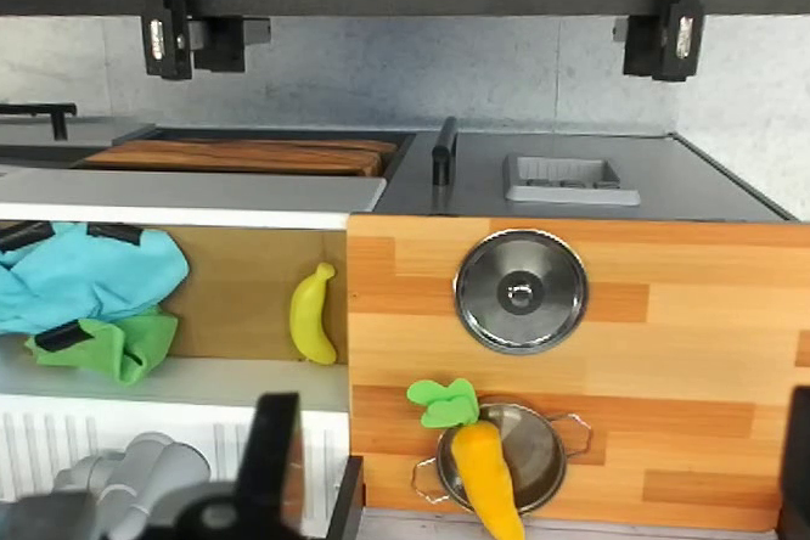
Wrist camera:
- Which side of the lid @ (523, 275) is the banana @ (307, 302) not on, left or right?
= right
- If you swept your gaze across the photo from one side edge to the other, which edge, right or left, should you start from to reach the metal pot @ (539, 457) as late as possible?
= left
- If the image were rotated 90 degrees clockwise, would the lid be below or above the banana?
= below
